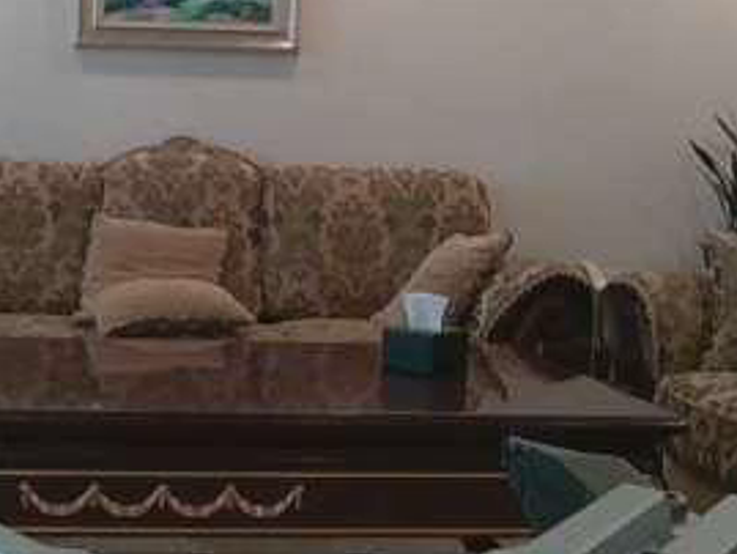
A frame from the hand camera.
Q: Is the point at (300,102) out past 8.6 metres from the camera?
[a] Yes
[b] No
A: b
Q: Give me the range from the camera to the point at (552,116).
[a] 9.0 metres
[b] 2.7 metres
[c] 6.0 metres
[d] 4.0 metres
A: d
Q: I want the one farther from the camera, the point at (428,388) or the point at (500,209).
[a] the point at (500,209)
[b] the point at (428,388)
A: a
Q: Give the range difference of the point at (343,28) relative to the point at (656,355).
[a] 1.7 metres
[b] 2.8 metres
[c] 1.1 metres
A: c
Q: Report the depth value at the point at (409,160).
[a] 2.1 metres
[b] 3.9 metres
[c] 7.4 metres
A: b
